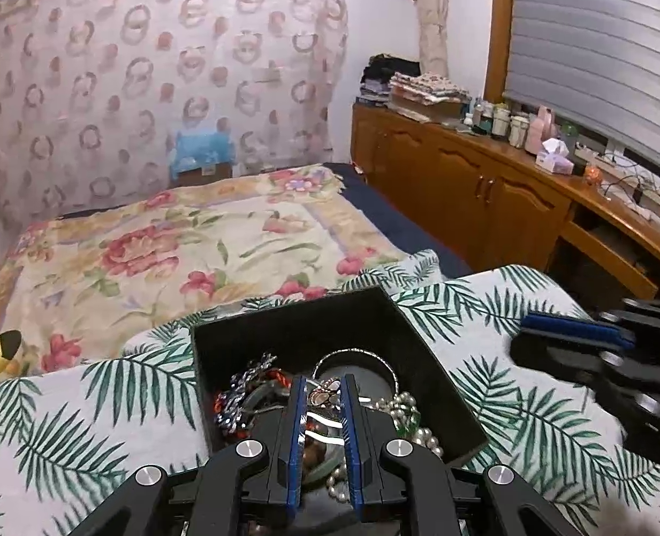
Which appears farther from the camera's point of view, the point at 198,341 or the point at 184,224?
the point at 184,224

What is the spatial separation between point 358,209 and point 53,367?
1.022 metres

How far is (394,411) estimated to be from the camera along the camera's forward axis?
0.586 feet

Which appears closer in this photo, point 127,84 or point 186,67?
point 127,84

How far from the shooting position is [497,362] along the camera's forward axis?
24.3cm

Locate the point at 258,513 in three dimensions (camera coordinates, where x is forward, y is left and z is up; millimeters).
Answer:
(60, 17, -57)

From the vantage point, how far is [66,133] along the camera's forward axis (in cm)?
127.8

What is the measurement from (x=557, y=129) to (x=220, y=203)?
1474 millimetres

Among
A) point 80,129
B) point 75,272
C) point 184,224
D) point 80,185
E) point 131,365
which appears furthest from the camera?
point 80,185

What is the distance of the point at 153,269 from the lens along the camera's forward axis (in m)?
0.800

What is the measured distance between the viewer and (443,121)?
1505 mm

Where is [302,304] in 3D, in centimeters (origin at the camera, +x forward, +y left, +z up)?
(20.4, 1.7, -2.3)

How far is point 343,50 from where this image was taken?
5.730 feet

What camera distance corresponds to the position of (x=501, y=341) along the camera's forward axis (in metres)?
0.264

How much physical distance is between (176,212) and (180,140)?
0.872 metres

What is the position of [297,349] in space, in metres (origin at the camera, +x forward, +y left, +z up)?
(0.217, 0.022, -0.055)

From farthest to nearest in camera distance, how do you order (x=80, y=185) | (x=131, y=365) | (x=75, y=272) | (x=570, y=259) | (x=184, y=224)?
(x=80, y=185) > (x=570, y=259) > (x=184, y=224) > (x=75, y=272) > (x=131, y=365)

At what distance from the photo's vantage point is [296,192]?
48.28 inches

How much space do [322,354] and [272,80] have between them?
1918 mm

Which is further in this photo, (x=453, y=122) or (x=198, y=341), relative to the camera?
(x=453, y=122)

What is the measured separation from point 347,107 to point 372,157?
15.93 inches

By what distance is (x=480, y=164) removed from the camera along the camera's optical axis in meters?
1.267

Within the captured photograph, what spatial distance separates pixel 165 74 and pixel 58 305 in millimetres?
1419
